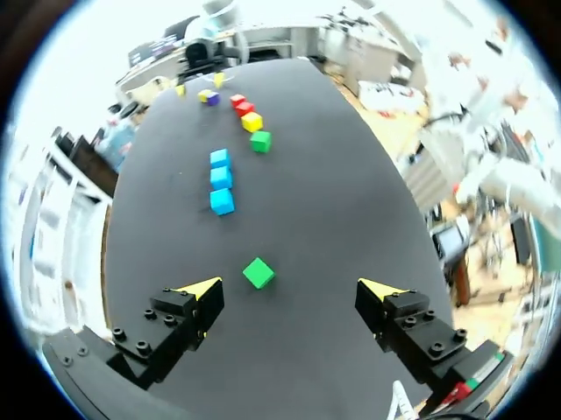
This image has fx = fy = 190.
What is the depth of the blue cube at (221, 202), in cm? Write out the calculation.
True size: about 4.0 cm
Edge pixels: (219, 189), (224, 213)
Size in pixels = sqrt((224 - 219)^2 + (213 - 189)^2) = 25 px
Distance = focal length * true size / size in pixels = 190 * 4.0 / 25 = 30.4 cm
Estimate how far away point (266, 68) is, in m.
0.544
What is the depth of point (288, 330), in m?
0.224
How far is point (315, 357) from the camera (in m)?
0.205
